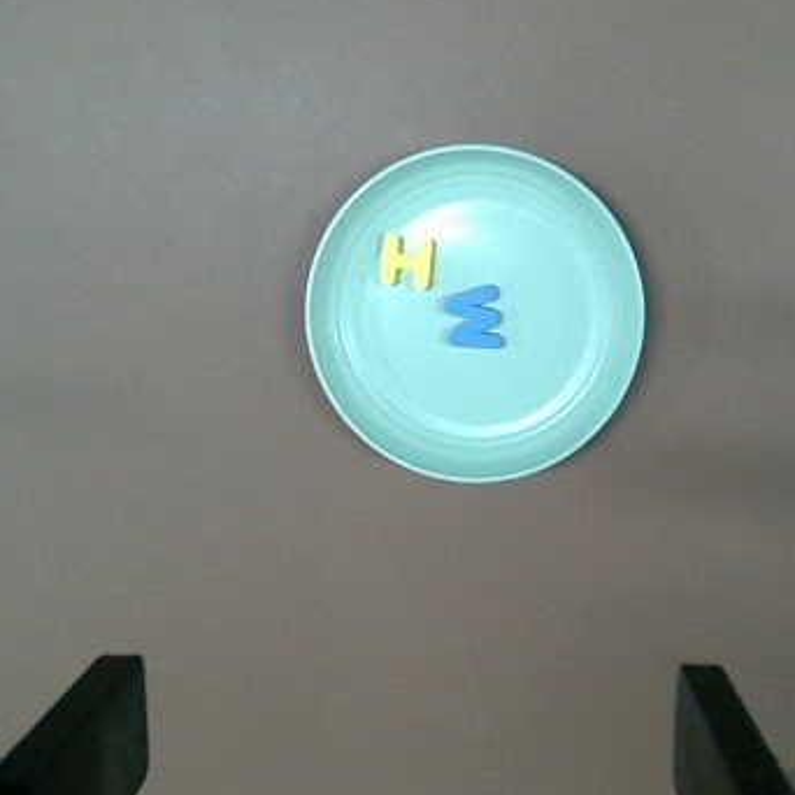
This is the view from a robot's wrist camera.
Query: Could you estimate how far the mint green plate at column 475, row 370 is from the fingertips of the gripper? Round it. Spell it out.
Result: Forty centimetres
